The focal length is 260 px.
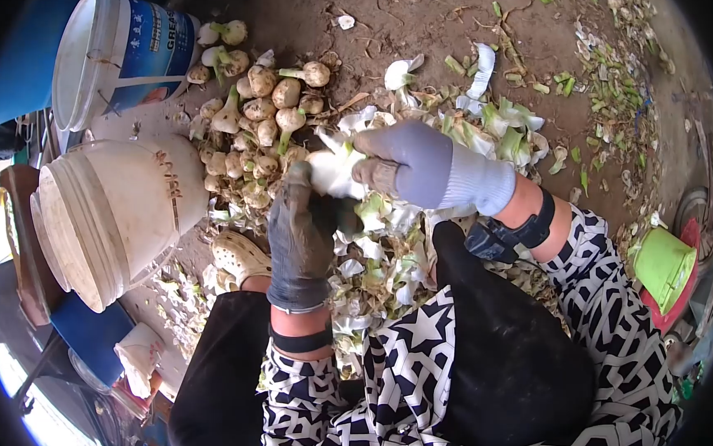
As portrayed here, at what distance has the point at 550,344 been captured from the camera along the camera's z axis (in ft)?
0.384

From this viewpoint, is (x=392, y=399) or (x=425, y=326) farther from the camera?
(x=425, y=326)

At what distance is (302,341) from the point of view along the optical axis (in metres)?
0.256

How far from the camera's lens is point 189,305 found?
71.8 centimetres

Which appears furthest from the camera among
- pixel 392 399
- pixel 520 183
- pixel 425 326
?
pixel 425 326

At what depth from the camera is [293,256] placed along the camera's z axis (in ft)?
0.738

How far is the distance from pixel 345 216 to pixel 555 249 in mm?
225

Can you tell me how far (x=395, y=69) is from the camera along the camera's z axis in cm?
39.6

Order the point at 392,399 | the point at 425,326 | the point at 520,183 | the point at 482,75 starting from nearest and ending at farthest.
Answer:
the point at 392,399
the point at 520,183
the point at 425,326
the point at 482,75

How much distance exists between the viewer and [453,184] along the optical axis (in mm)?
187

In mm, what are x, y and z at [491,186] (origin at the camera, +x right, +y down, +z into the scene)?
(111, -30, 188)

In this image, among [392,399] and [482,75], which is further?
[482,75]

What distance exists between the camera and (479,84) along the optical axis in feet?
1.261

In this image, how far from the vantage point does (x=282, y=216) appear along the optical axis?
0.220 meters

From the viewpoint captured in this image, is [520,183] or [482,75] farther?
[482,75]

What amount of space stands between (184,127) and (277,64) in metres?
0.283

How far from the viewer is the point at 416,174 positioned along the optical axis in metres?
0.191

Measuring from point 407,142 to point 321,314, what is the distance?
0.659 feet

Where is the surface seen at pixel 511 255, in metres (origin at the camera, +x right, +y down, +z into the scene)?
(0.178, 0.038, 0.252)

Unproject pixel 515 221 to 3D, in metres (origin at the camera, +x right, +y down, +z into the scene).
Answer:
(0.148, -0.001, 0.205)

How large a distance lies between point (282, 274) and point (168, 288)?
75.7cm

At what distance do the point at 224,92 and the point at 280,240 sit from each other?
1.407 feet

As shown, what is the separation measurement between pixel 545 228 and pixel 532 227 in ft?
0.060
